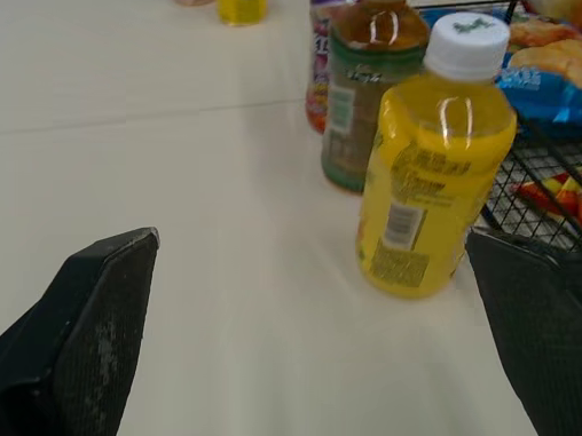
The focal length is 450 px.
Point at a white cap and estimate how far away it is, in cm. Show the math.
Pixel: (468, 48)
Endpoints: (431, 36), (503, 56)
Size in the image = √((503 - 431)² + (56 - 36)²) = 75 px
True size ≈ 3.0 cm
Distance from the camera = focal length × true size / size in the image = 450 × 3.0 / 75 = 18.0 cm
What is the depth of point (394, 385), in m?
0.235
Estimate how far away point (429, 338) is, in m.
0.252
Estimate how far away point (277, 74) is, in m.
0.455
